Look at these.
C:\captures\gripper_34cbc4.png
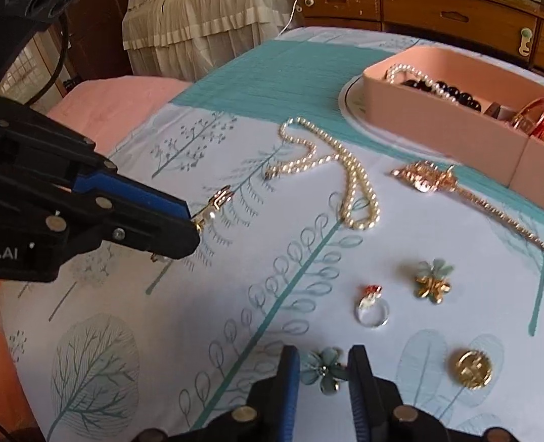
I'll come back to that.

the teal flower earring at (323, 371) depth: 0.133 m
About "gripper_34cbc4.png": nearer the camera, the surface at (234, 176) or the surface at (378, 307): the surface at (378, 307)
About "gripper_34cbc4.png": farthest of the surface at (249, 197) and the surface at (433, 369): the surface at (249, 197)
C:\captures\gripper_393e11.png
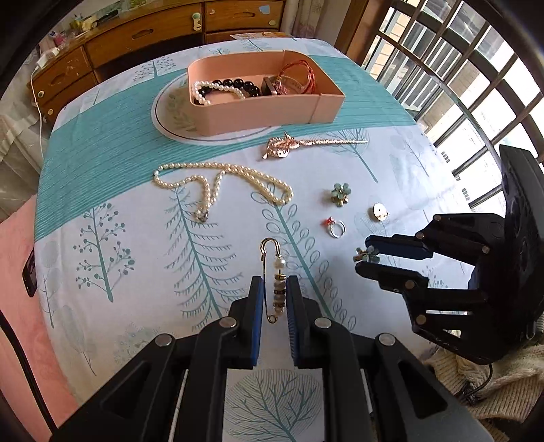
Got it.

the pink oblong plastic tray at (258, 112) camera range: 0.202 m
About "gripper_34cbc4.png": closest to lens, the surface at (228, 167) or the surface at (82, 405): the surface at (82, 405)
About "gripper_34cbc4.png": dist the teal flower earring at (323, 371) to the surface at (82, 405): 0.162 m
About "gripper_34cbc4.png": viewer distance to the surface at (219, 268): 0.189 m
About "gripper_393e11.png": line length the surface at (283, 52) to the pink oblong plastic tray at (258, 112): 0.147 m
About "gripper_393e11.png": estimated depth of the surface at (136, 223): 0.174 m
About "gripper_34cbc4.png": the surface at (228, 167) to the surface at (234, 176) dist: 0.015 m
